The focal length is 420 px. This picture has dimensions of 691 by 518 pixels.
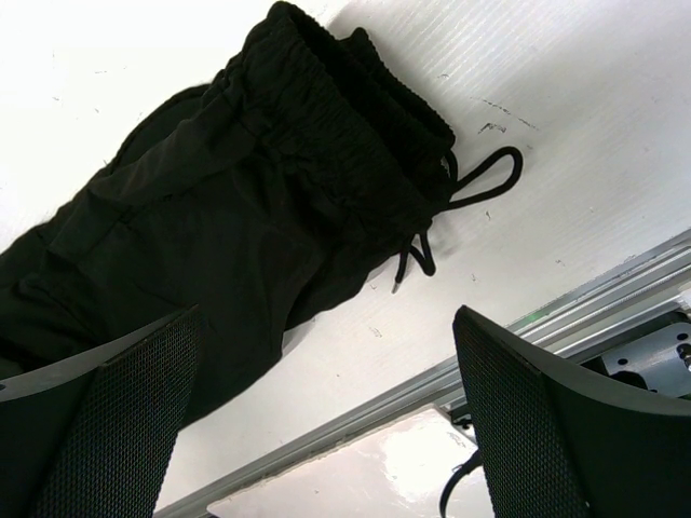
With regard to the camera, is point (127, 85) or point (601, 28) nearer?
point (601, 28)

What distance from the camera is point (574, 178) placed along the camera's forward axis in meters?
0.244

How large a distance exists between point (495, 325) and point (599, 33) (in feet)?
0.565

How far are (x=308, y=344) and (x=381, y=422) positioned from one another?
11.7cm

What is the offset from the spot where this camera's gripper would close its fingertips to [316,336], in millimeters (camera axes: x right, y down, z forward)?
(-18, 43, 210)

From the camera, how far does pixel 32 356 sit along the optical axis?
0.368m

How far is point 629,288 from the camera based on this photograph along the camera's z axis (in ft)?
0.925

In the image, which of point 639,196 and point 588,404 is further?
point 639,196

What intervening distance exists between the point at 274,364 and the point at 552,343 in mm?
221

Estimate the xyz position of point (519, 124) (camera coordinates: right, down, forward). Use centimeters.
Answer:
(9.7, -7.8, 23.4)

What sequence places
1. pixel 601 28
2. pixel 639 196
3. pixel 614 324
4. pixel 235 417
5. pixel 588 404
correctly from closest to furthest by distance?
1. pixel 588 404
2. pixel 601 28
3. pixel 639 196
4. pixel 614 324
5. pixel 235 417

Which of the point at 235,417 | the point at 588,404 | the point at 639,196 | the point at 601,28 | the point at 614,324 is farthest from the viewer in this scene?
the point at 235,417

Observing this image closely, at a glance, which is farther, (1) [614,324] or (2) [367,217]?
(1) [614,324]

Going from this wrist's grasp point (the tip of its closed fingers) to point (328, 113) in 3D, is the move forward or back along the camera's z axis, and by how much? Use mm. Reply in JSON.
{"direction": "forward", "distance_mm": 36}

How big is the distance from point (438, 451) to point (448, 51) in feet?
1.162

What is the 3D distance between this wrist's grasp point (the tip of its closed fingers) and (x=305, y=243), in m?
0.098

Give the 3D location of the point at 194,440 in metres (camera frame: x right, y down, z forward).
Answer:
(-0.180, 0.209, 0.500)

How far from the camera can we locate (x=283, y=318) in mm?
290

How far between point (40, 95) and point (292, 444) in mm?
390

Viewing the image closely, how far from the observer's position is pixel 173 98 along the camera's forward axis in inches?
10.24

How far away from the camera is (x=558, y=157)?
240 mm

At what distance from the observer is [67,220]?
298 millimetres

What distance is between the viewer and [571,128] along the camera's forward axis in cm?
23.0

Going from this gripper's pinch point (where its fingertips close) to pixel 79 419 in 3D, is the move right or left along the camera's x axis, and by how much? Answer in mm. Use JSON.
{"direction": "left", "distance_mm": 44}

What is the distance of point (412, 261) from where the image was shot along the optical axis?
0.977 feet

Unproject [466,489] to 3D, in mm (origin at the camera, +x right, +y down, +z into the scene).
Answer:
(126, 234, 437)

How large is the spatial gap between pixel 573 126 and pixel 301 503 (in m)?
0.510
